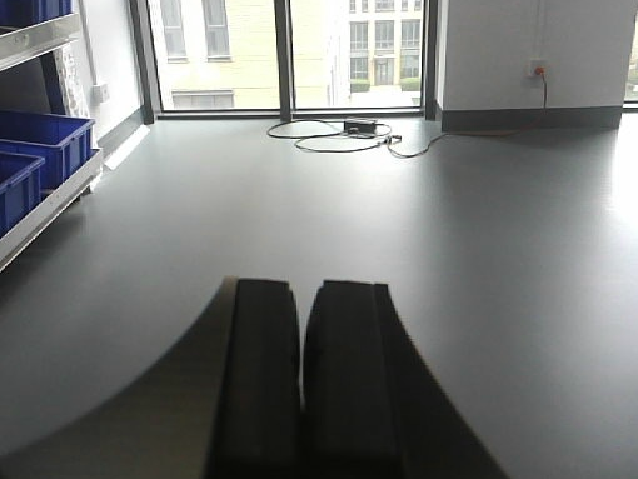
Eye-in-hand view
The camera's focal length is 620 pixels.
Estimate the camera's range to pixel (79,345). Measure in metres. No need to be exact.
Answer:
approximately 1.66 m
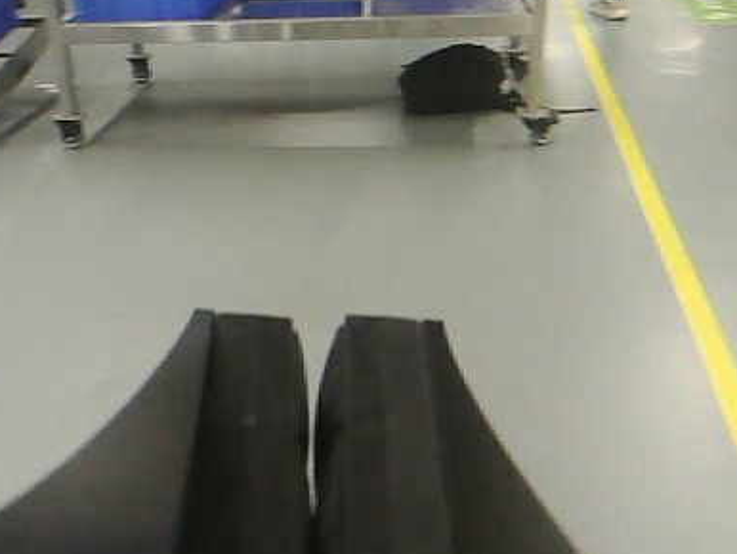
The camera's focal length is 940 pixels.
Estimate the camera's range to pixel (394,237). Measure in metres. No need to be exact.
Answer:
approximately 2.22 m
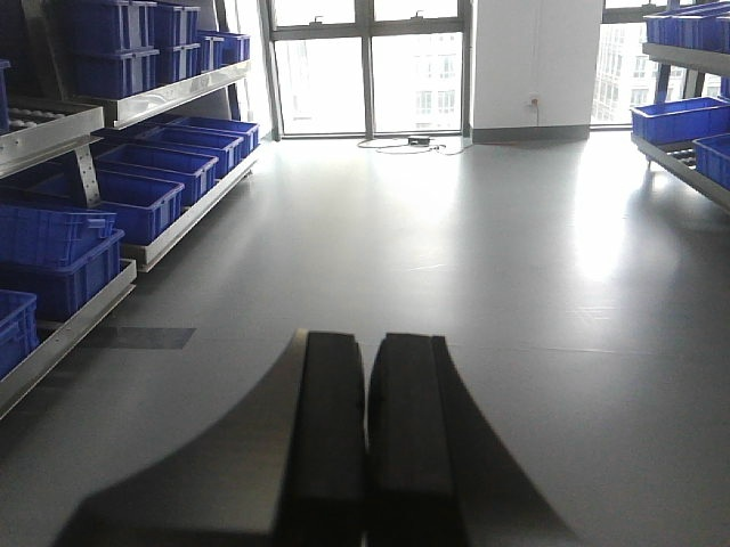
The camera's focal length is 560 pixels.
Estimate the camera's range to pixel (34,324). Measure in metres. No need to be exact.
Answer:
approximately 1.54 m
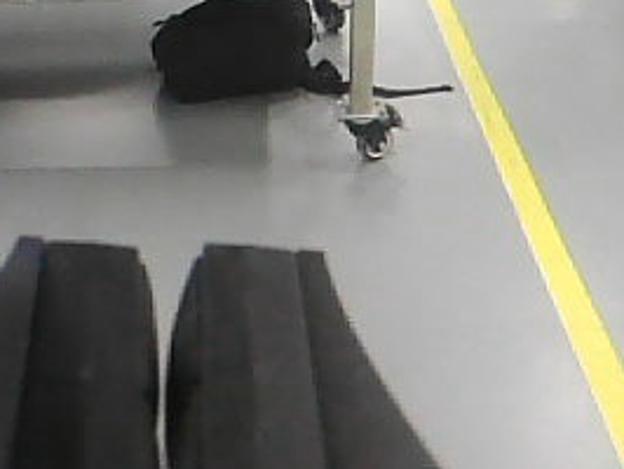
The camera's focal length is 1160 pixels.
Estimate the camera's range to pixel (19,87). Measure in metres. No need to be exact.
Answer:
approximately 2.38 m
